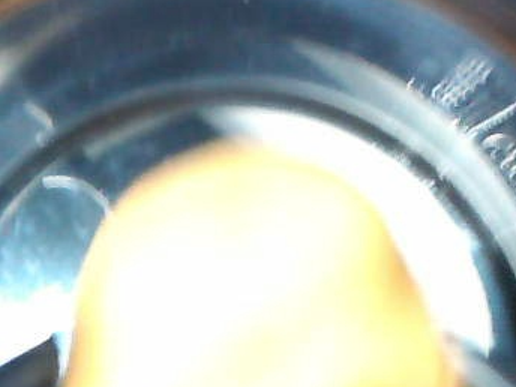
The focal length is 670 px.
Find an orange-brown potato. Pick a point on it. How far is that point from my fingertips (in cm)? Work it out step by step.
Where the fingertips would meet: at (249, 339), depth ≈ 13.4 cm
Orange-brown potato: at (260, 368), depth ≈ 8.4 cm
Forward = object depth - fingertip depth = 8.4 - 13.4 = -5.0 cm
Right of the fingertips ≈ 0.1 cm
Down from the fingertips ≈ -0.6 cm
Straight-line distance = sqrt(forward^2 + right^2 + down^2) = sqrt((-5.0)^2 + 0.1^2 + (-0.6)^2) = 5.0 cm
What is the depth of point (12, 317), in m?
0.161
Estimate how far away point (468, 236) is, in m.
0.158
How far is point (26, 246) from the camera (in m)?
0.162
